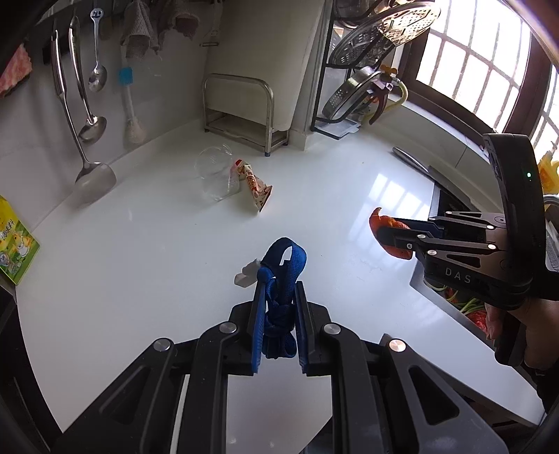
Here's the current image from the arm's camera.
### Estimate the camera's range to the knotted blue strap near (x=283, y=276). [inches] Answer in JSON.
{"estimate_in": 4.6}

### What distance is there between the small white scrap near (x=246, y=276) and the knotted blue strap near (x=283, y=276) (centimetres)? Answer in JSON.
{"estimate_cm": 4.1}

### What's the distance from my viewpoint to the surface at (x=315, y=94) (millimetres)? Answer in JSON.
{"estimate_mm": 382}

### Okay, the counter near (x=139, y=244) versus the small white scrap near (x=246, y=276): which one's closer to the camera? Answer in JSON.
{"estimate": "small white scrap"}

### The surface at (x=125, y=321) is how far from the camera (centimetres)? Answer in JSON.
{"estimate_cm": 21.1}

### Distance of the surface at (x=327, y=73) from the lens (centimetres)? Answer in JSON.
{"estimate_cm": 35.1}

